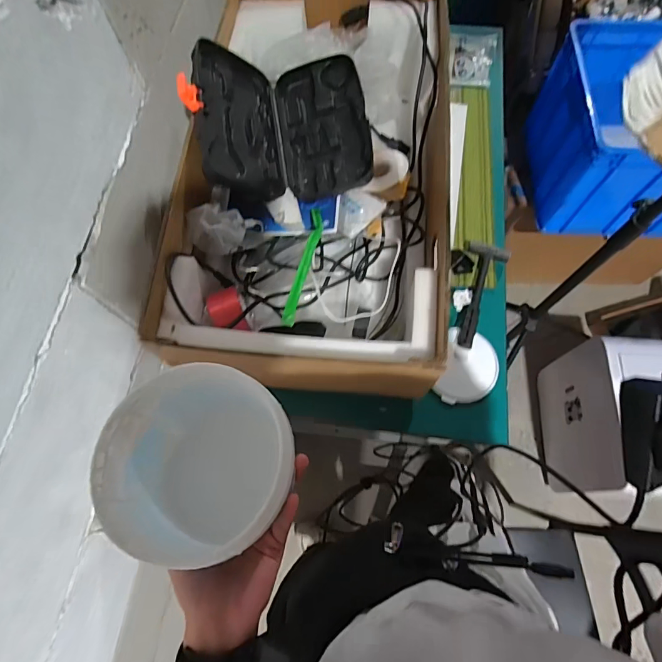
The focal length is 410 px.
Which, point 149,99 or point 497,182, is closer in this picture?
point 149,99

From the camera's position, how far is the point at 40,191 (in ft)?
1.36

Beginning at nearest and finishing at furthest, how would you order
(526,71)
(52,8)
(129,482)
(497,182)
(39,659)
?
(129,482) → (52,8) → (39,659) → (497,182) → (526,71)

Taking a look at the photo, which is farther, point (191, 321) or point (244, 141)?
point (244, 141)

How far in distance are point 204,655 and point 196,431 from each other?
163 millimetres

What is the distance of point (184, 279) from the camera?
1.842 feet

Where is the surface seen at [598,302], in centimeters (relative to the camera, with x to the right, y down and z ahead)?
(94.7, -10.1, 145.3)

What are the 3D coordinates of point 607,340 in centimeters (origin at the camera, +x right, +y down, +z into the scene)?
(73.8, 2.4, 109.4)

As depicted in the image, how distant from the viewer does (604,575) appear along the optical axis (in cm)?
73.8

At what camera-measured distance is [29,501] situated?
445mm

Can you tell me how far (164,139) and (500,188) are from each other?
2.042ft

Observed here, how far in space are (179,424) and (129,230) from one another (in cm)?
35.1

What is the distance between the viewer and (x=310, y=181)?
68.4cm

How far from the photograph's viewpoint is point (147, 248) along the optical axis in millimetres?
618

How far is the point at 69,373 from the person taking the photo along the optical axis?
19.24 inches

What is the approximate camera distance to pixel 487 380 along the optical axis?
0.67 m

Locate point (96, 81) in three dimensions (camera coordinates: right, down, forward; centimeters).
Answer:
(-27.3, -29.1, 47.8)

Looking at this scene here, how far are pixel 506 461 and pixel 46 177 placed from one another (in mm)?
1405

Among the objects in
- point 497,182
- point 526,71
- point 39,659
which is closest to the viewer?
point 39,659

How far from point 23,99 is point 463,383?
2.152 feet

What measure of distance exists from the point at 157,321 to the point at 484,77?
886 millimetres

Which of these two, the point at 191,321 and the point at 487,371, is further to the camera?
the point at 487,371

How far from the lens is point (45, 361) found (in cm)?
44.8
